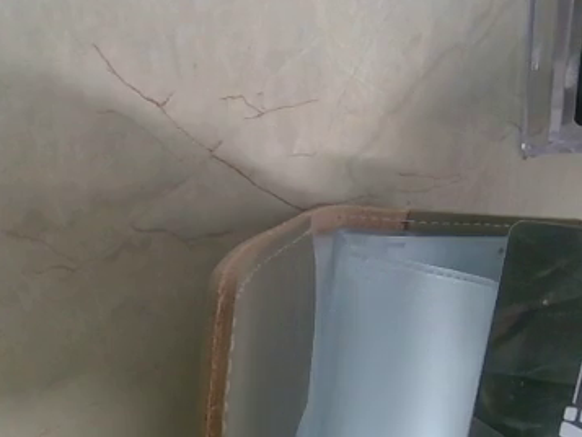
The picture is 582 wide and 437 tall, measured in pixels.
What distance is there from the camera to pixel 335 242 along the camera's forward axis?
0.152 metres

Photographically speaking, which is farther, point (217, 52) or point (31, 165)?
point (217, 52)

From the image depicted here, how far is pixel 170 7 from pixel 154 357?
65 millimetres

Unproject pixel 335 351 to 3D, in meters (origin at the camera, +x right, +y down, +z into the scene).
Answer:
(0.010, 0.032, 0.153)

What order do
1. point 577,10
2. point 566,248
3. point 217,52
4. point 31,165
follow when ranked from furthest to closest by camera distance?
point 577,10
point 566,248
point 217,52
point 31,165

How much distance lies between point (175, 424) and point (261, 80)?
2.87 inches

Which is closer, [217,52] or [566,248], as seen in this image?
[217,52]

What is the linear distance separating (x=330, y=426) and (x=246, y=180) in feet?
0.214

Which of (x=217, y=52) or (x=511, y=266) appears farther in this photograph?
(x=511, y=266)

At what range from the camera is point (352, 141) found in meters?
0.154

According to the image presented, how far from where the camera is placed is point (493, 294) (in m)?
0.145

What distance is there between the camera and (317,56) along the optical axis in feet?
0.458

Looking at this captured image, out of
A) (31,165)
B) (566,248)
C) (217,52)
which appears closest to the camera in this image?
(31,165)

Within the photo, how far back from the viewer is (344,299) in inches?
5.99

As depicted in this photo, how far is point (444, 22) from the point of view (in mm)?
171

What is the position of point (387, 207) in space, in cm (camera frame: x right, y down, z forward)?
(2.4, -0.2, 16.9)

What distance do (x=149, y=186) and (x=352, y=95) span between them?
0.058 metres

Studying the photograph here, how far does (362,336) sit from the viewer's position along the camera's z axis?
15.1 cm

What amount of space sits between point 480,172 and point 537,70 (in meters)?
0.038

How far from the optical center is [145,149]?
11.3 cm

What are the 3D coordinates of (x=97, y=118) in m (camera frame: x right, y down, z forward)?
(-0.032, -0.017, 0.105)

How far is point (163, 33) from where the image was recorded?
0.364 feet

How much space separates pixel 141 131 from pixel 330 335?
70mm
